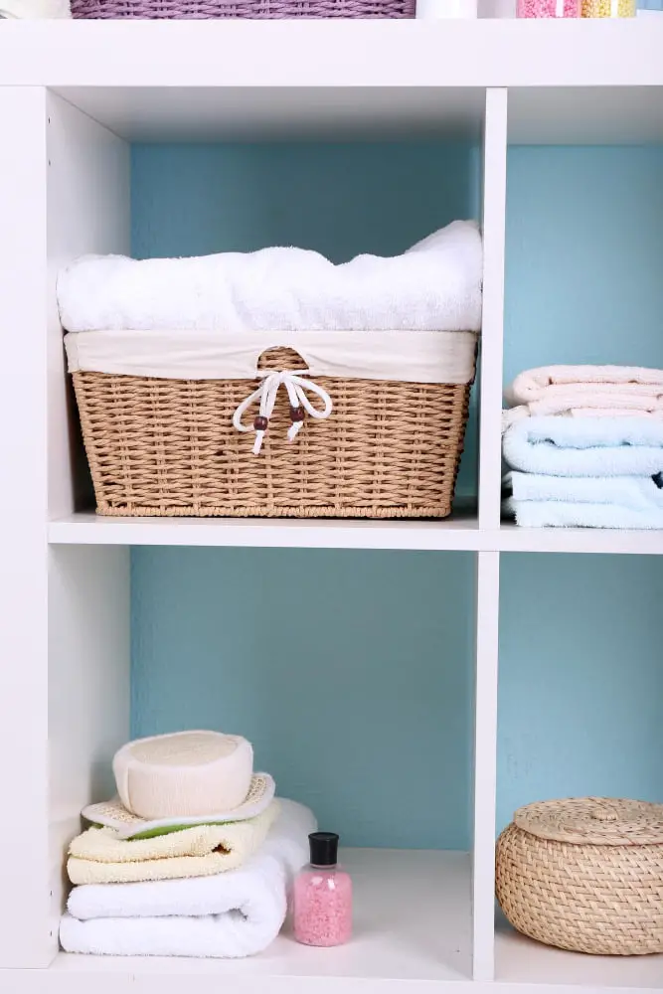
What depth would a depth sensor at the camera report for the folded white towel at (281, 289) (feet)? Leave out the unit.
4.8
How much distance separates the camera from the wicker storage basket at (285, 476) (feet)? Leave out the unit.
5.0
What is the distance between the camera and the yellow folded towel at (166, 851) (feet)? Leave out the unit.
4.9
Which one's nearer, point (603, 619) or the cream fabric basket liner?
cream fabric basket liner
Need depth of the bath sponge from the camera. (in feet) Leave out the unit.
5.0
How far off is point (631, 416) from whoever took this picture (feet)? Leave out the unit.
4.9
distance from camera to point (263, 427) (feet)? Leave out the unit.
4.8
What's the camera depth reading for point (373, 393) (feet)? Leave out the unit.
4.9
